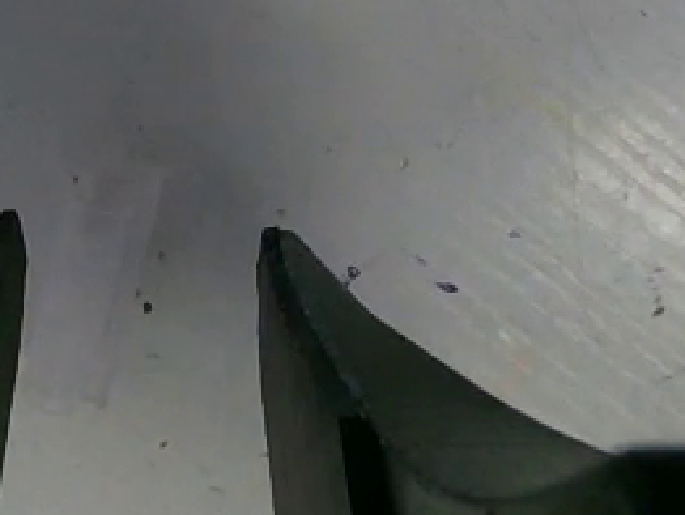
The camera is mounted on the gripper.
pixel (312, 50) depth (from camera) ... 14.9 centimeters.
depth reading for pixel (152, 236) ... 16.4 centimeters.
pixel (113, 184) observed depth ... 16.0 centimeters.
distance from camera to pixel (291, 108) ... 15.3 centimeters.
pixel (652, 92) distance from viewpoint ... 14.9 centimeters.
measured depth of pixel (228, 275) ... 16.6 centimeters.
